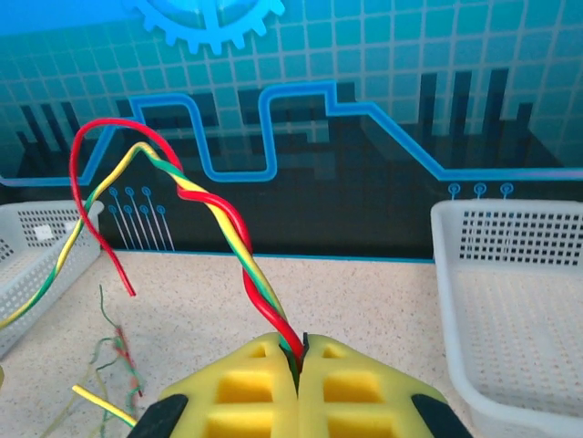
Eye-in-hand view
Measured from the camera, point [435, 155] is 52.5 cm away.
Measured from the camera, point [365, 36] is 46.3 cm away.
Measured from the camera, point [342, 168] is 56.5 cm away.
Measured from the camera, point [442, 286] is 39.7 cm away.
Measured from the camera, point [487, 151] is 50.6 cm away.
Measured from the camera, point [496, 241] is 54.3 cm away.
